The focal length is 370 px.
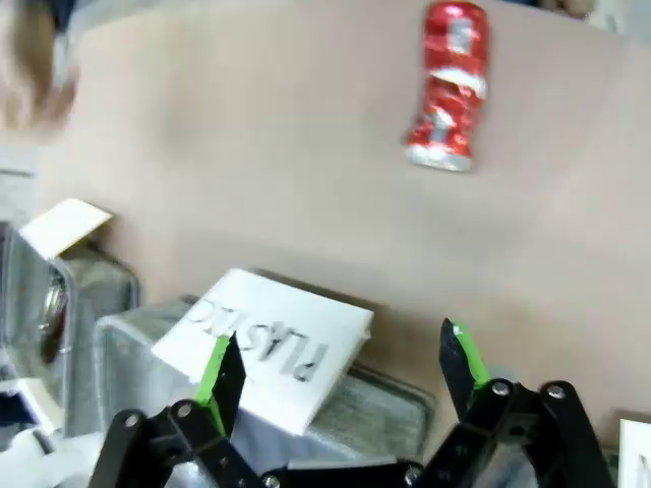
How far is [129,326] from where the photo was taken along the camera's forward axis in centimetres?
26.4

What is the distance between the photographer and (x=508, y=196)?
245 millimetres

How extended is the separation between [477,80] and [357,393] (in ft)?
0.77

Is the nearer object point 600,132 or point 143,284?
point 600,132

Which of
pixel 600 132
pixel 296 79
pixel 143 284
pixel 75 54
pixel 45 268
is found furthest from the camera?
pixel 75 54

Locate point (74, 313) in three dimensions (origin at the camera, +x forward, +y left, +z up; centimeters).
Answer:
(31.2, 25.2, -6.3)

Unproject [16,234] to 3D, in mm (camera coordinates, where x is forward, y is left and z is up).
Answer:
(424, 467, 25)

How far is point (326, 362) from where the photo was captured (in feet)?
0.74

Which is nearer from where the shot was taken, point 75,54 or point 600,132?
point 600,132

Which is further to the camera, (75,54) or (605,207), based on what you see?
(75,54)

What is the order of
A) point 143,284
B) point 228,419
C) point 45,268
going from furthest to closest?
point 45,268
point 143,284
point 228,419

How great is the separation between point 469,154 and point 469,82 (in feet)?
0.17

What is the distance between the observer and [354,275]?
0.29m

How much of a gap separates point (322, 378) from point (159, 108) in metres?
0.37

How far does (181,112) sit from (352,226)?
244mm

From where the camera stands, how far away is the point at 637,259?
0.664 ft

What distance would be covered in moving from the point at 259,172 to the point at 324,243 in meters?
0.09

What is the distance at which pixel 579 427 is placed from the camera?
0.238 feet

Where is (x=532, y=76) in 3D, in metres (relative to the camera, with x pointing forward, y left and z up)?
(0.234, -0.160, 0.135)

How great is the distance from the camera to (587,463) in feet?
0.20

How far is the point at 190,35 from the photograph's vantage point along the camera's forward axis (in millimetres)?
383

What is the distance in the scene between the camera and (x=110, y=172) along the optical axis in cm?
43.5

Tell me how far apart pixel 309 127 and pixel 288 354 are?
191mm
